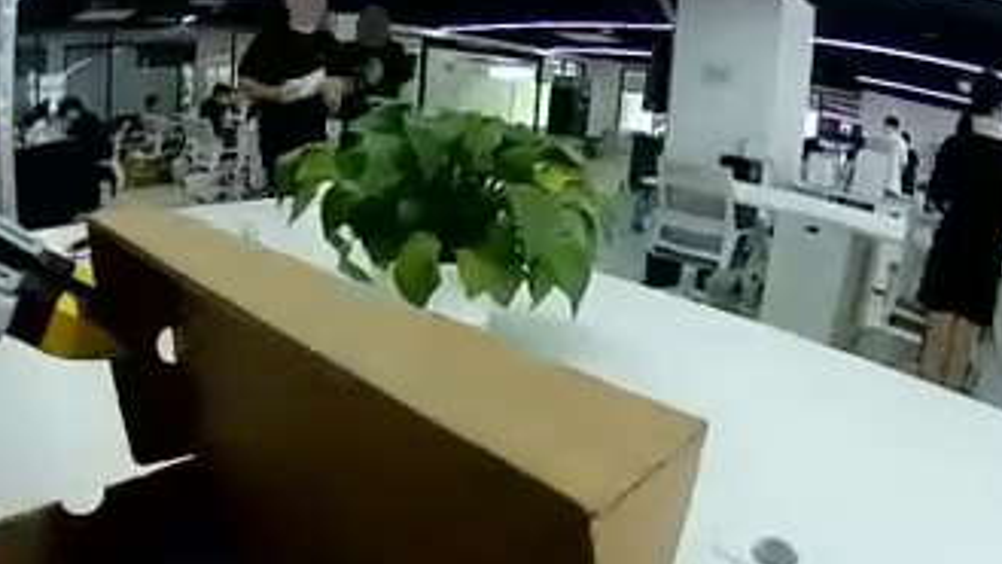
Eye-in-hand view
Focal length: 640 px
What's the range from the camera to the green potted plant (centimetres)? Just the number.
63.5
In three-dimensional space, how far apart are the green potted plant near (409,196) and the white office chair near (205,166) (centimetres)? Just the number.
554.5
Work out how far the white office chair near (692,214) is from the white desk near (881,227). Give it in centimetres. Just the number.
102.5
